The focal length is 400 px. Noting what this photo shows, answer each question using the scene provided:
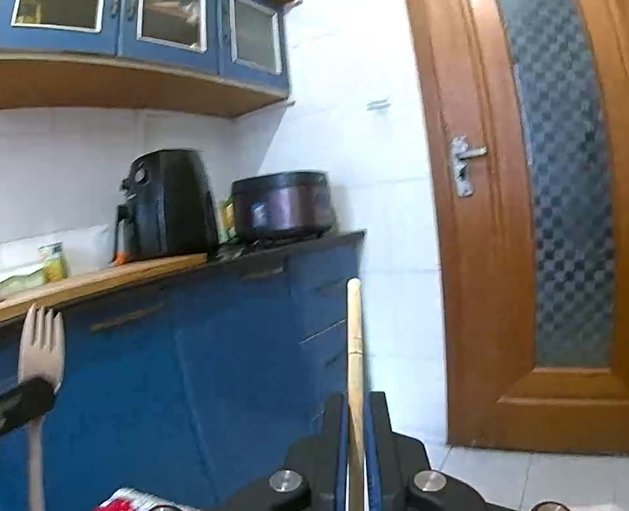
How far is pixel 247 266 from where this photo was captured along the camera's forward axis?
923 mm

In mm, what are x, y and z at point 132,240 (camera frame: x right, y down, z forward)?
(-469, -48, 955)

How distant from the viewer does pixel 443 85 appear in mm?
1116

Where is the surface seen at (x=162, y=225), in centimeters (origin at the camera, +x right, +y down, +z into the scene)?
(-36.9, -7.9, 92.0)

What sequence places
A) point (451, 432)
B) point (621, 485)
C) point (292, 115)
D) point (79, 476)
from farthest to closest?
1. point (292, 115)
2. point (451, 432)
3. point (621, 485)
4. point (79, 476)

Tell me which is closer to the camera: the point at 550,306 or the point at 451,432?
the point at 550,306

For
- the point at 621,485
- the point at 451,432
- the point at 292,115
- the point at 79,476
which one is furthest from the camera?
the point at 292,115

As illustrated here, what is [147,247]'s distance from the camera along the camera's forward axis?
943 millimetres

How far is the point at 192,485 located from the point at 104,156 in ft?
3.219

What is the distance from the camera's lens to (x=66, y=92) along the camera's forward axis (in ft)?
2.969

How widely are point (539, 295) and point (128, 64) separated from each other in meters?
1.317

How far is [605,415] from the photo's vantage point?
942 millimetres

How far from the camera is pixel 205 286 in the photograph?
81.5 centimetres

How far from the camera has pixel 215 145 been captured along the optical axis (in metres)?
1.528

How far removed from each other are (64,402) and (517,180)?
3.969 feet

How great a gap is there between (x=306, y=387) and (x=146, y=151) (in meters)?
0.932

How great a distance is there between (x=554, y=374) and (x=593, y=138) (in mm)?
728

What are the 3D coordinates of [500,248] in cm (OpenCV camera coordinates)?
(54.8, -2.9, 109.6)

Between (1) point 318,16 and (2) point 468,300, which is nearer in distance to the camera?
(2) point 468,300

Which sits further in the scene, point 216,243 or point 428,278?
point 428,278

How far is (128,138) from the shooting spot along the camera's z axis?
119.3 cm

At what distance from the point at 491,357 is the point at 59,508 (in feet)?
3.984

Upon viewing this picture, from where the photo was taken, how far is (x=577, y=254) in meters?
0.978
